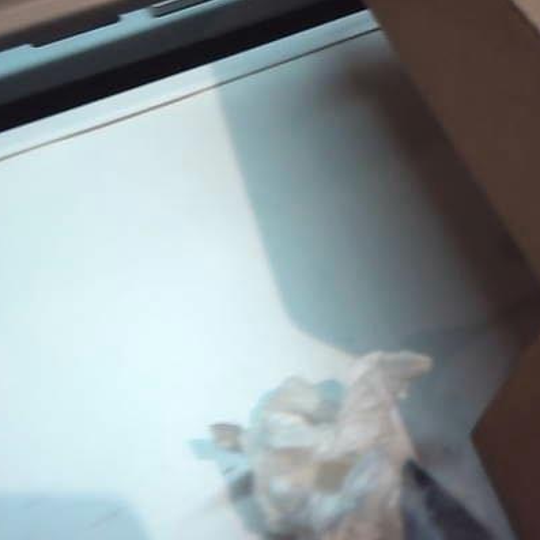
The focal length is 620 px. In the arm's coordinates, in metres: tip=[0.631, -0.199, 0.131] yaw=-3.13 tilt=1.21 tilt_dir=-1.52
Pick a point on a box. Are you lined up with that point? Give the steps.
Box: pixel (508, 11)
Going straight down, the gripper lands: below the image
Gap right in the image ≈ 0.063 m
Gap up in the image ≈ 0.069 m
Image right, in the arm's axes = (cos(yaw), sin(yaw)) = (cos(-3.13), sin(-3.13)) = (-1.000, -0.012)
Image up, in the arm's axes = (-sin(yaw), cos(yaw)) = (0.012, -1.000)
Move = gap right × image right + gap up × image up = 0.063 × (-1.000, -0.012) + 0.069 × (0.012, -1.000) = (-0.062, -0.070) m
Target = tip + move = (0.631, -0.199) + (-0.062, -0.070) = (0.569, -0.269) m
Length of the move = √((-0.062)² + (-0.070)²) = 0.094 m
Lined up (within 0.02 m)? 0.094 ≥ 0.02, so no
